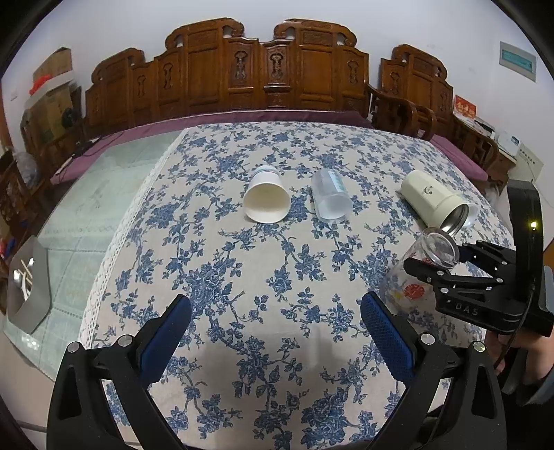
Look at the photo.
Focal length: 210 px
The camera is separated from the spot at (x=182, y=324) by 4 inches.
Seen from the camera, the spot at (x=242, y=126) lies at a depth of 24 inches.
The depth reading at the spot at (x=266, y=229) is 13 inches.
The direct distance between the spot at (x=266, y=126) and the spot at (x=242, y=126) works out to 3 inches.
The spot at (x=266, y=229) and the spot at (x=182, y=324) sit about 9 inches from each other.
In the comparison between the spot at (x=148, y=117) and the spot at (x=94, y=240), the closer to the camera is the spot at (x=94, y=240).
